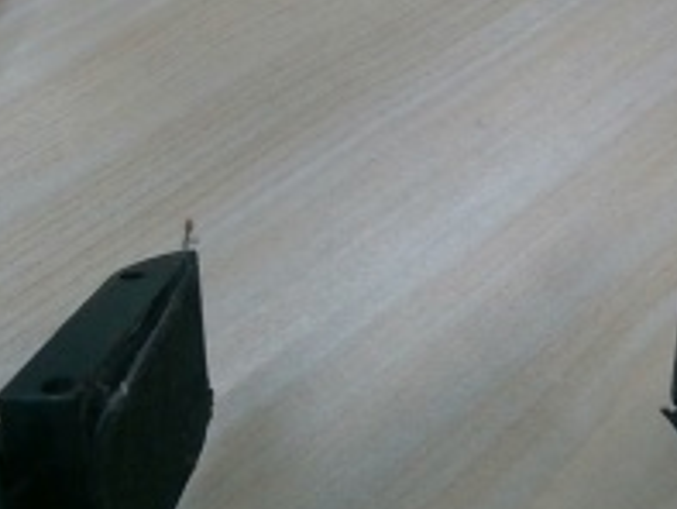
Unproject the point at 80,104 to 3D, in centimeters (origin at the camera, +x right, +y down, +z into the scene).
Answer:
(-4.9, -2.9, 14.5)

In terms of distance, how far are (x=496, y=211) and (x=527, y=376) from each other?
0.101 ft

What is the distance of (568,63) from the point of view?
14.9 cm

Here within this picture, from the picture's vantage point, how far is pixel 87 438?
0.211 feet

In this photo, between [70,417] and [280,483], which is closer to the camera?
[70,417]

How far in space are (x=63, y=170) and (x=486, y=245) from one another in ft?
0.256

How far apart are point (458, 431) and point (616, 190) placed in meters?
0.055

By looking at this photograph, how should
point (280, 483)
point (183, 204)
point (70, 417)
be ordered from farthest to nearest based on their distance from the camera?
point (183, 204)
point (280, 483)
point (70, 417)

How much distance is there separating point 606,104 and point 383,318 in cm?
6.3

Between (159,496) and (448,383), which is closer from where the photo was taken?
(159,496)

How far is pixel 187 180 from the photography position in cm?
13.8

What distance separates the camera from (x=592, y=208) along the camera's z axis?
13.5 cm

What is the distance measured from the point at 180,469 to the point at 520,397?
0.193 ft

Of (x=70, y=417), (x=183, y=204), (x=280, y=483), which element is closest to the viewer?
(x=70, y=417)

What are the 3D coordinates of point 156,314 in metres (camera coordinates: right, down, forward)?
(-0.019, 0.006, 0.081)

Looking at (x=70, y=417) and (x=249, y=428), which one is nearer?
(x=70, y=417)

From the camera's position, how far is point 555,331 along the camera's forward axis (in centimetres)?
12.5

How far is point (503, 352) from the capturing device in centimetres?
12.4

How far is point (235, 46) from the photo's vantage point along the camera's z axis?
15.1cm

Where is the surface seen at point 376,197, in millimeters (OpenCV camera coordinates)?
(7, -10, 136)

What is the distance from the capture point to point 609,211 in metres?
0.135

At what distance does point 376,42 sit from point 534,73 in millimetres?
33

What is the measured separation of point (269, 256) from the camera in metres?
0.132
